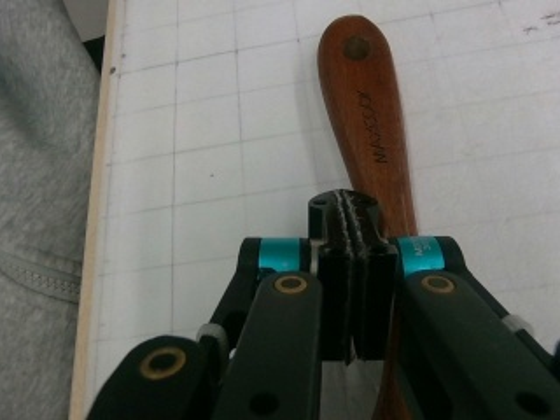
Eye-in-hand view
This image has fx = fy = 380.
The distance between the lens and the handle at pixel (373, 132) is 3.9 inches.
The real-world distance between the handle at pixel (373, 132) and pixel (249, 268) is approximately 1.9 inches.
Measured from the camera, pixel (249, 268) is 3.1 inches away.
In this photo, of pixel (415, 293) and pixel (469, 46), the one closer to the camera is pixel (415, 293).
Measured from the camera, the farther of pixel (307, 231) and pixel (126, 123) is pixel (126, 123).
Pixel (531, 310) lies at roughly 3.7 inches from the camera.
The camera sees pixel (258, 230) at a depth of 4.6 inches.
